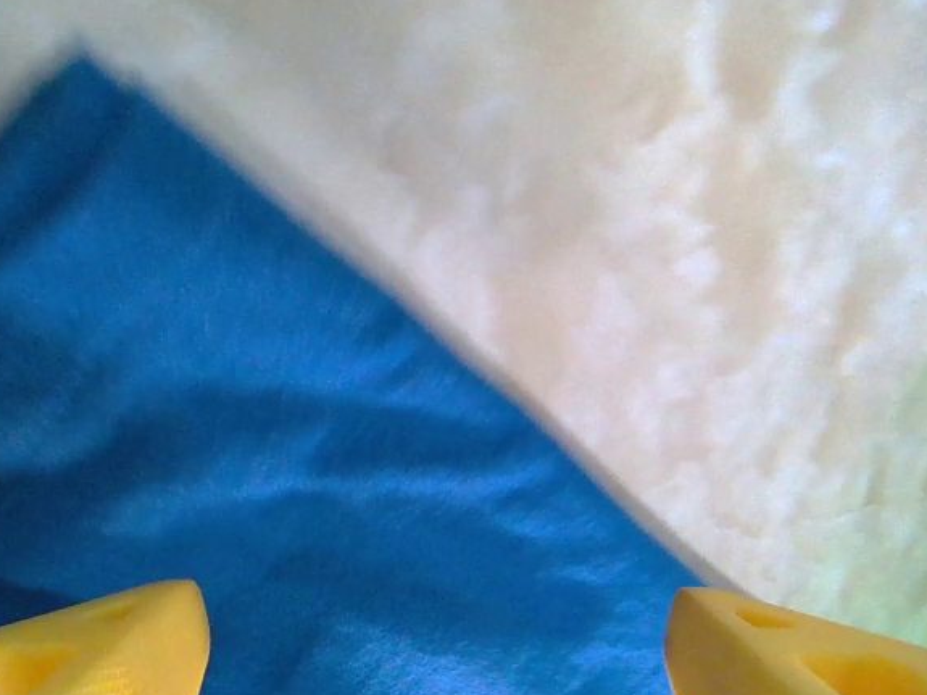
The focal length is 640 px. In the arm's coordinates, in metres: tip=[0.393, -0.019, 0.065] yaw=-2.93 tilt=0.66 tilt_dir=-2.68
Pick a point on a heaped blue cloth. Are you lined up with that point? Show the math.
Heaped blue cloth: at (171, 392)
Going straight down, the gripper lands at: (300, 501)
Error right in the image: about -0.022 m
Error up in the image: about 0.026 m
Image right, in the arm's axes = (cos(yaw), sin(yaw)) = (cos(-2.93), sin(-2.93)) = (-0.978, -0.210)
Image up, in the arm's axes = (-sin(yaw), cos(yaw)) = (0.210, -0.978)
Move = error right * image right + error up * image up = -0.022 * (-0.978, -0.210) + 0.026 * (0.210, -0.978) = (0.027, -0.021) m
New position = tip + move = (0.393, -0.019) + (0.027, -0.021) = (0.420, -0.040) m
Distance to move = sqrt(0.027^2 + (-0.021)^2) = 0.034 m
Lined up (within 0.02 m)? 0.034 >= 0.02, so no
